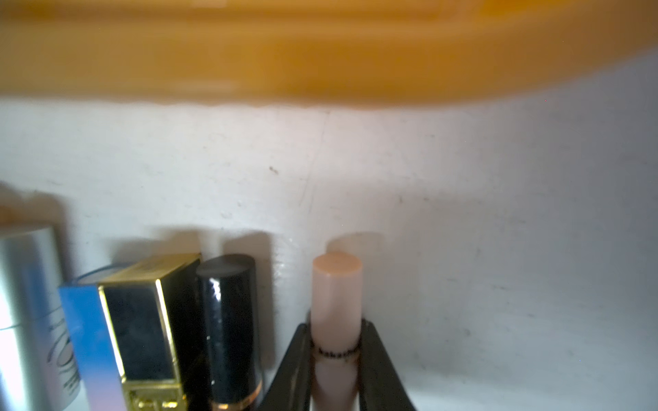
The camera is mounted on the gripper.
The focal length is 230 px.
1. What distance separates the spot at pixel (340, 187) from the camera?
Roughly 0.086 meters.
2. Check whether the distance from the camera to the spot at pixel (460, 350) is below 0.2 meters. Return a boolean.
True
